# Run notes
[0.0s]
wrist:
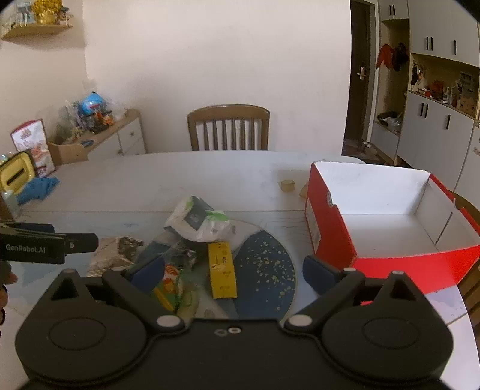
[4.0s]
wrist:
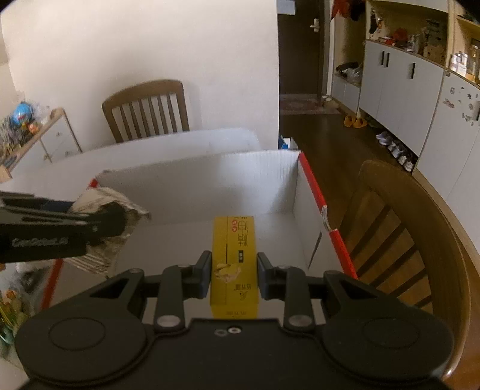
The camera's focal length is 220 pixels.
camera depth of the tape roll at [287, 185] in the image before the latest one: 0.477 meters
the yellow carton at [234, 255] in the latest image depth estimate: 0.136 meters
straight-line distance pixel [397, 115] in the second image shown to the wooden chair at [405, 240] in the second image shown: 1.146 meters
